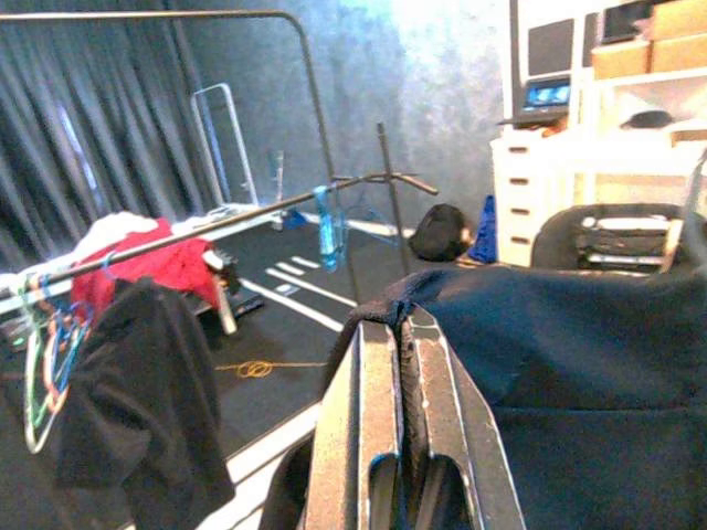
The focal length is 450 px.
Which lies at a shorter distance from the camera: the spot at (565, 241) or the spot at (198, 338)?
The spot at (198, 338)
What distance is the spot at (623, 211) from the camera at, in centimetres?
About 107.0 cm
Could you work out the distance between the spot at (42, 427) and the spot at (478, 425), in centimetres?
About 94.0 cm
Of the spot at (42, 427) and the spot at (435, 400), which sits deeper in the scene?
The spot at (42, 427)
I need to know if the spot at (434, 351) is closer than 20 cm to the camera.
Yes
